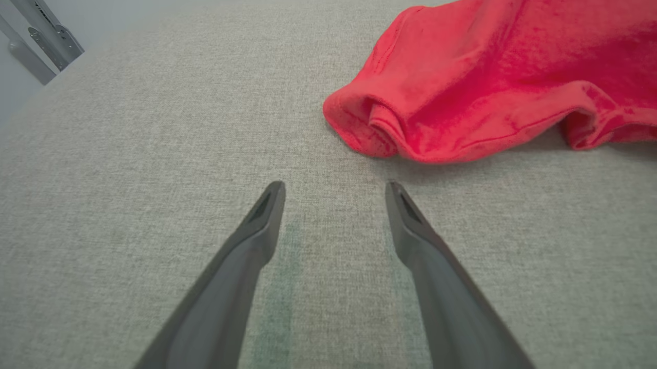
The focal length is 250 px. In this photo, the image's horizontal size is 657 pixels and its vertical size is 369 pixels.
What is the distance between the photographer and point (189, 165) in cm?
14.6

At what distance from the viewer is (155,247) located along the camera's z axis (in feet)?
0.395

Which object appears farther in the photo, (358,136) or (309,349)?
(358,136)

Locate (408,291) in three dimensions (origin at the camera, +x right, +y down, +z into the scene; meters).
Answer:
(0.035, 0.049, 0.106)

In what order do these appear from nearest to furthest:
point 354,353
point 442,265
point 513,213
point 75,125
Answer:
1. point 442,265
2. point 354,353
3. point 513,213
4. point 75,125

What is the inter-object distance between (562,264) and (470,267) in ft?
0.138

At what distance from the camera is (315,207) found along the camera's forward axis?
12.7cm

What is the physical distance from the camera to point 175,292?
109mm

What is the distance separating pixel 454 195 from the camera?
127 millimetres

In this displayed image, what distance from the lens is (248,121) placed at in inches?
6.41

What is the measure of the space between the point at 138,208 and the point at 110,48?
0.776 ft

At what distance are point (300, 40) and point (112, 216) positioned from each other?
19.3 centimetres

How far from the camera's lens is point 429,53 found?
153mm

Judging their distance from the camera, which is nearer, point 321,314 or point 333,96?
point 321,314

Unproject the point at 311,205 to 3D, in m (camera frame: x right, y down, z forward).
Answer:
(-0.008, 0.015, 0.128)

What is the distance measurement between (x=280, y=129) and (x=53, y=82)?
0.855ft

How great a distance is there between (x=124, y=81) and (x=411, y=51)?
0.753ft

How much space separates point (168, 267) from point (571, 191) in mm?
204

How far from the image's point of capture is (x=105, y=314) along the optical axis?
0.347 ft

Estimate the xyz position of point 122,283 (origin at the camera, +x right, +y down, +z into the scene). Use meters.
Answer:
(-0.095, 0.050, 0.112)

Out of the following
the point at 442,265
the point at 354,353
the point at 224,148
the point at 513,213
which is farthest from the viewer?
the point at 224,148

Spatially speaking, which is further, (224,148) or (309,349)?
(224,148)

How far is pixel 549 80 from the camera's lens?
14.7cm
